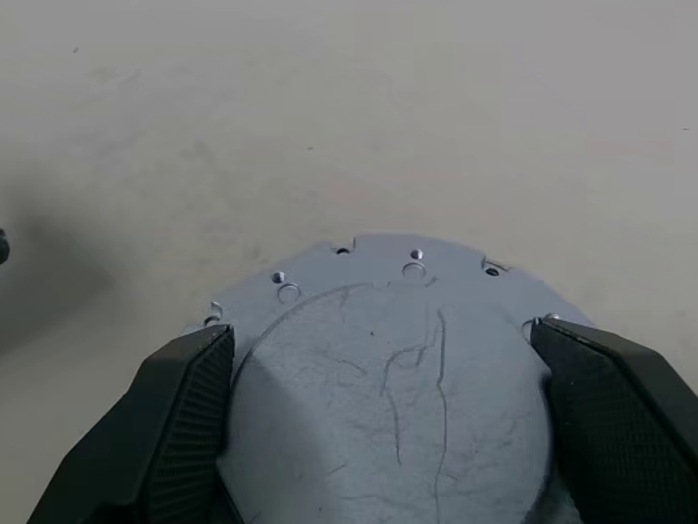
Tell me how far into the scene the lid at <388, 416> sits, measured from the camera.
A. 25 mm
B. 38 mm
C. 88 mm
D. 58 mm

C

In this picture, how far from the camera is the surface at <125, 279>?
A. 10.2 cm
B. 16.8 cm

B

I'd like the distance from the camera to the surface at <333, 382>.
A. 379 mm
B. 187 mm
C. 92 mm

C

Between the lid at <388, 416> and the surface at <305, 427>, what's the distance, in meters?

0.014 m

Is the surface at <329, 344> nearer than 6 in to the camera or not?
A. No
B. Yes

B

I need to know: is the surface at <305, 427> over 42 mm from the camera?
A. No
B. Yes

B

